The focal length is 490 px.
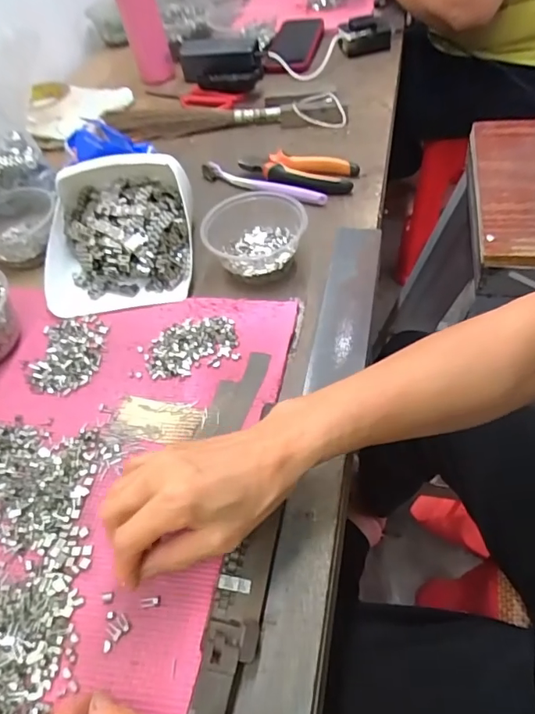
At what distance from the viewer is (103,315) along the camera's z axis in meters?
0.502

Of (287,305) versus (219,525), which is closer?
(219,525)

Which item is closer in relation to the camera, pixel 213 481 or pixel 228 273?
pixel 213 481

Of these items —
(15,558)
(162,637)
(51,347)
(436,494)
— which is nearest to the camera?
(162,637)

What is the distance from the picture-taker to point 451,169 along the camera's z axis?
116.1cm

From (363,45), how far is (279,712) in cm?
92.0

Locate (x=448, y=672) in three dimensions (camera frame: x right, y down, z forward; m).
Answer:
(0.160, 0.278, 0.434)

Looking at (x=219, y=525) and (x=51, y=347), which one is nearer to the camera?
(x=219, y=525)

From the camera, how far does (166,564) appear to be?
305mm

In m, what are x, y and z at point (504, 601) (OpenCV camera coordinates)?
(0.257, 0.264, 0.528)

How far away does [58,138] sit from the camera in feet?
2.454

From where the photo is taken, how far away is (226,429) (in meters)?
0.405

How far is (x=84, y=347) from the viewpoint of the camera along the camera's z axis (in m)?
0.474

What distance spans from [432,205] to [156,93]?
2.357ft

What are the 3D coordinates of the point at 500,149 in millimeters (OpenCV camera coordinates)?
(326, -291, 675)

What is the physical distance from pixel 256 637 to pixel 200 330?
0.851 feet

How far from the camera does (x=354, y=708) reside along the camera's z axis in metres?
0.429

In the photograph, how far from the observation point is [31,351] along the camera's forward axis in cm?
48.4

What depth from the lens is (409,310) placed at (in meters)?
1.018

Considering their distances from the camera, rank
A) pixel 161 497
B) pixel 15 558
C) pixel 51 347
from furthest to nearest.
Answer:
pixel 51 347 → pixel 15 558 → pixel 161 497

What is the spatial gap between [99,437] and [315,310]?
226 millimetres

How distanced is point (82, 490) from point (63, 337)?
165mm

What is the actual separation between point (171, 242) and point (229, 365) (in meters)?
0.167
